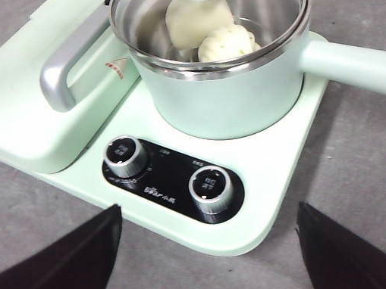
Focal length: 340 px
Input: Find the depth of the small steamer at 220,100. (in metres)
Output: 0.265
